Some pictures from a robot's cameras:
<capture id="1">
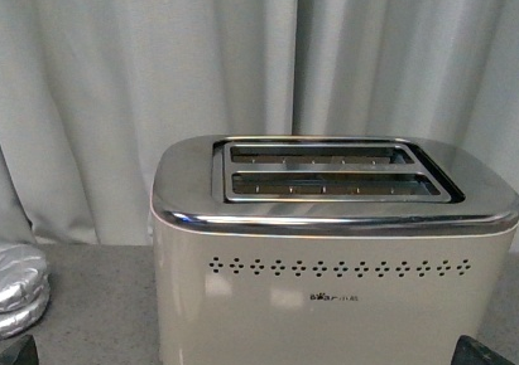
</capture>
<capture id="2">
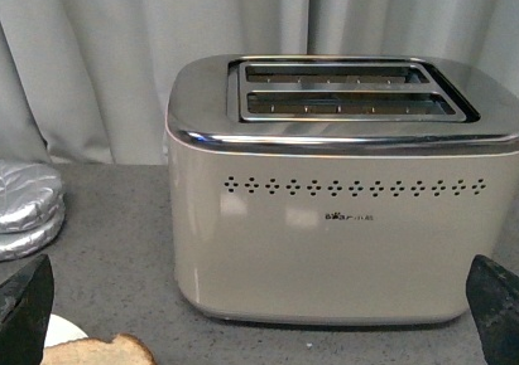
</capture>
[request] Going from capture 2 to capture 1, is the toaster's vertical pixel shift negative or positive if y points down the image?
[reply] Positive.
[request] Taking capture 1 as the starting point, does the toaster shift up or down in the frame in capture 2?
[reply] Up.
